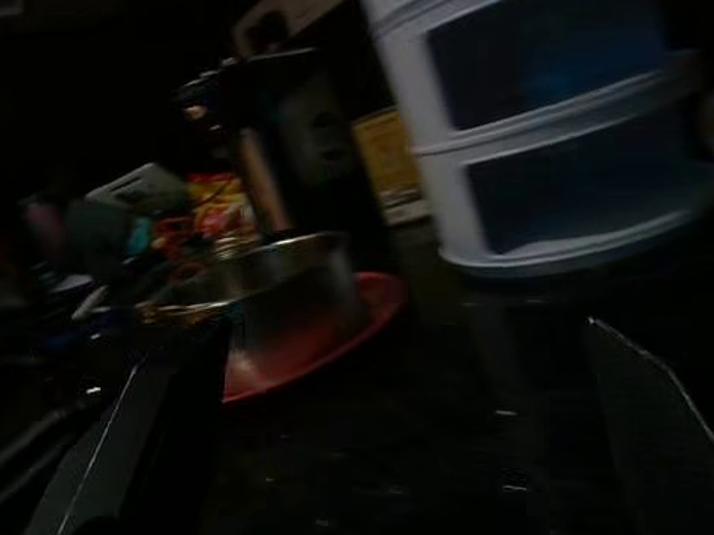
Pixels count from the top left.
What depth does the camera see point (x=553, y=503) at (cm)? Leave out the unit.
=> 22
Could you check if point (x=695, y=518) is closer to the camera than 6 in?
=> Yes.
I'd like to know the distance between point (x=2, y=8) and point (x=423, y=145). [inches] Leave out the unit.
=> 46
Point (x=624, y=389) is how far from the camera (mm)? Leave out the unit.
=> 95
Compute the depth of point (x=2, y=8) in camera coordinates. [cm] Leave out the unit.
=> 122
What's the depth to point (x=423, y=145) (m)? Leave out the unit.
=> 0.47
